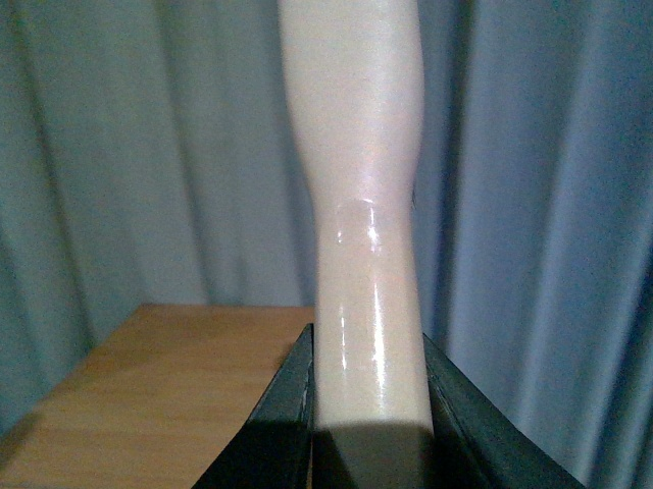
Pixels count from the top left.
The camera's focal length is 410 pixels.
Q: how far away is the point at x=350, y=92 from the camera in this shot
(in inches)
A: 3.7
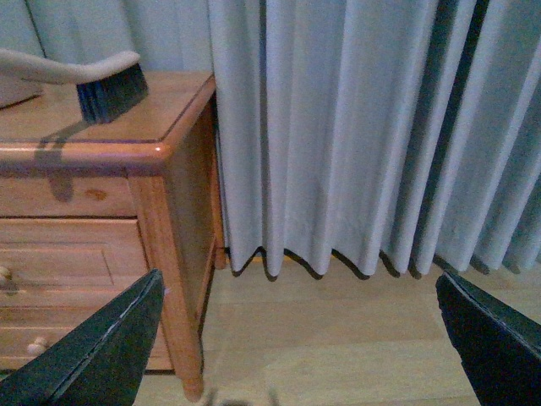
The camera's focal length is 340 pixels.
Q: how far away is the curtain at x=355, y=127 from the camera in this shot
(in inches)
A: 28.2
